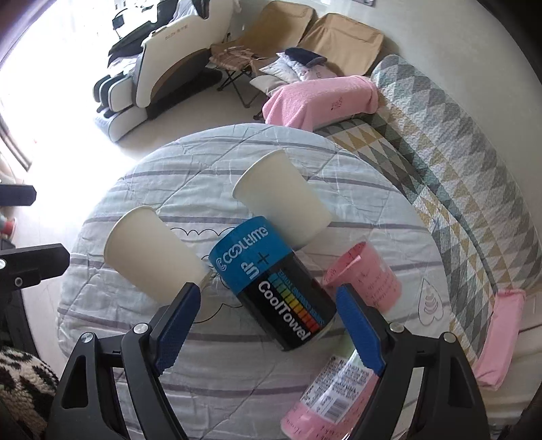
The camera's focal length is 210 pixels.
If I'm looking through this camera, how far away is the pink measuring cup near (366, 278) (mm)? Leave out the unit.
164
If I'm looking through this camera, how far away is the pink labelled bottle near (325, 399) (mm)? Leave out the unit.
124
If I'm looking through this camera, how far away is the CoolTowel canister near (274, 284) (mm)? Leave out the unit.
153
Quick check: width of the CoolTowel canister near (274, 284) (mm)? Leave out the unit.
59
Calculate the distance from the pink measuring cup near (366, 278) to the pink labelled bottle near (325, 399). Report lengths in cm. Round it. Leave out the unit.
11
